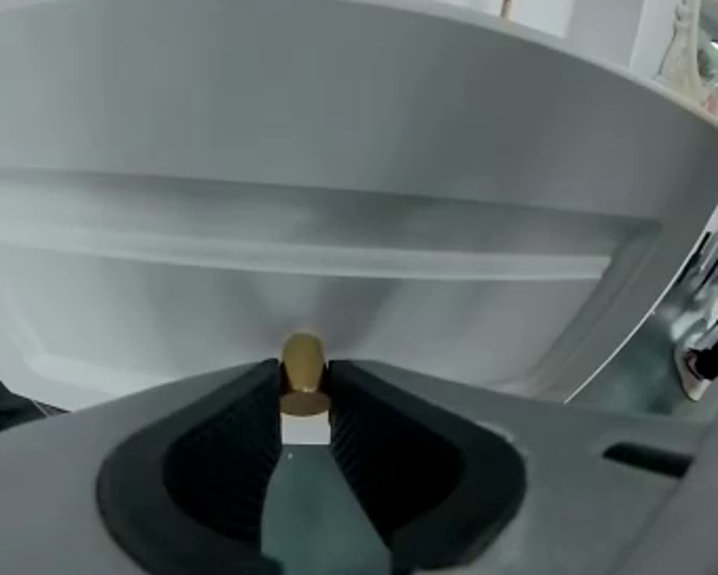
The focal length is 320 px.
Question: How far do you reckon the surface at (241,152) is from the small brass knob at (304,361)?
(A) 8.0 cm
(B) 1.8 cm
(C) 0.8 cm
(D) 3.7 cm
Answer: (A) 8.0 cm

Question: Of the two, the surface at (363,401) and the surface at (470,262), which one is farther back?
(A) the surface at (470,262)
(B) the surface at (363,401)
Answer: (A) the surface at (470,262)

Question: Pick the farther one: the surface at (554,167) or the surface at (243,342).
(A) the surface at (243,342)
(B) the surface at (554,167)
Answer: (A) the surface at (243,342)

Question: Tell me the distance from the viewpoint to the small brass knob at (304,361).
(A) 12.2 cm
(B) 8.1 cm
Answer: (A) 12.2 cm

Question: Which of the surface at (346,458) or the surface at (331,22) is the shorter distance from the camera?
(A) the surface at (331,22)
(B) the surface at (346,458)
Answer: (A) the surface at (331,22)

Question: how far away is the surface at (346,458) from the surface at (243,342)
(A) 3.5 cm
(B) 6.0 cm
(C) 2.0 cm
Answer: (B) 6.0 cm

